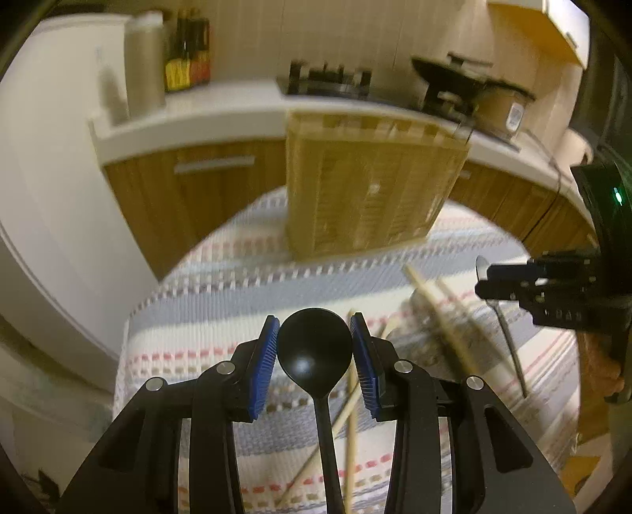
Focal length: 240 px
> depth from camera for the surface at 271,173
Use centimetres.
Its depth is about 39.8 centimetres.
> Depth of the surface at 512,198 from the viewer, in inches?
It's roughly 22.2 inches from the lens.
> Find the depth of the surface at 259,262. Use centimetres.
Maybe 25.7 centimetres.
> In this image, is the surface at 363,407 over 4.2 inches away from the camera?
Yes.
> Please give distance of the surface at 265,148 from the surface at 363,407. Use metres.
Around 0.375 metres.
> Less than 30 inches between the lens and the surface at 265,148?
Yes.
